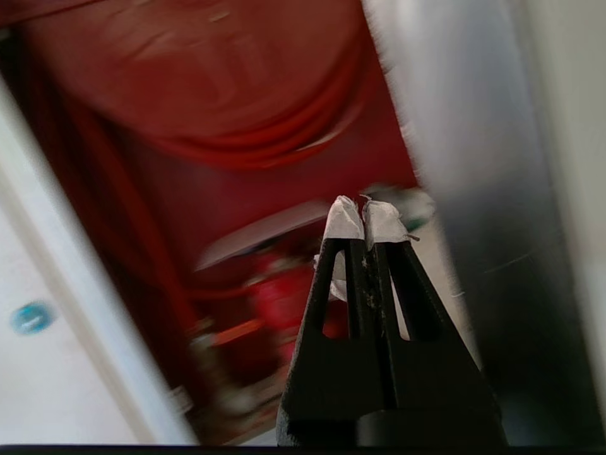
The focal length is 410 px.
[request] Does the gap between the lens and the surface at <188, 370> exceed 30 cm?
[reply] yes
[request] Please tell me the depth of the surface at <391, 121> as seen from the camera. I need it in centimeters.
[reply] 67.1 cm
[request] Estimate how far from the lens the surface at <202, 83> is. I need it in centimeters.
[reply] 49.0 cm
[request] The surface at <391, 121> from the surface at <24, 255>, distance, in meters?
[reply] 0.658 m
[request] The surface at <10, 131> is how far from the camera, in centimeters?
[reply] 46.4 cm
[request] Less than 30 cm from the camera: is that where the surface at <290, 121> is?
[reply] no
